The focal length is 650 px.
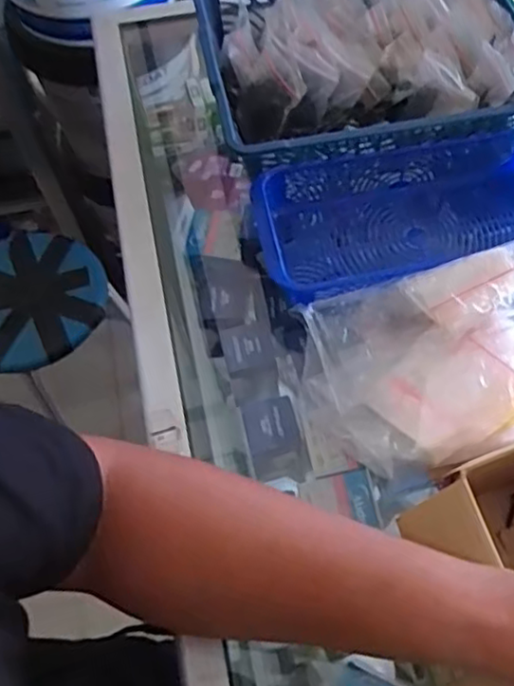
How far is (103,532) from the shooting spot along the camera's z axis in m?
0.370

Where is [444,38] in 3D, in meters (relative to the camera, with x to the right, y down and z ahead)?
(0.176, -0.286, 0.577)

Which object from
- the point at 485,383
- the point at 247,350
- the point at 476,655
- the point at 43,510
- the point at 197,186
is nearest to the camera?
the point at 476,655

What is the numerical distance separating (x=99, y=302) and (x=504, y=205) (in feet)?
2.984

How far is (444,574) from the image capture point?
1.037ft

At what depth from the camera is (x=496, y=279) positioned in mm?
453

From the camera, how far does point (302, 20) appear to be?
604mm

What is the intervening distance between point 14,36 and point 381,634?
3.538ft

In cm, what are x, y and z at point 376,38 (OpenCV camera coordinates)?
(11.2, -28.5, 58.1)

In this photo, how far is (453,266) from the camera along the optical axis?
0.464 m

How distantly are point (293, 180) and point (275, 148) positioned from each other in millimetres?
40

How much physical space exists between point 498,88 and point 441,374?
0.263m

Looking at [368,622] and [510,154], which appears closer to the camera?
[368,622]

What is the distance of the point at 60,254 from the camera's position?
136.3 cm

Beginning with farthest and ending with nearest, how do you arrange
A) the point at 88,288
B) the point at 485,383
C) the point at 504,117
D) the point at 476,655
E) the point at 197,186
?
the point at 88,288, the point at 197,186, the point at 504,117, the point at 485,383, the point at 476,655

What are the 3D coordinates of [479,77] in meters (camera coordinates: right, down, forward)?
(0.199, -0.237, 0.548)

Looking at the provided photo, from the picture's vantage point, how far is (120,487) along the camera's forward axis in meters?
0.369

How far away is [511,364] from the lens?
1.460ft

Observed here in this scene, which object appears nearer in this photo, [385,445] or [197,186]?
[385,445]

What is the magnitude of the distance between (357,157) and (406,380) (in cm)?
19.8

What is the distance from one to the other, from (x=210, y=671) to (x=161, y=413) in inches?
6.88

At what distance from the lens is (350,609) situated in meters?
0.322

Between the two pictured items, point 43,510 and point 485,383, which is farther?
point 485,383
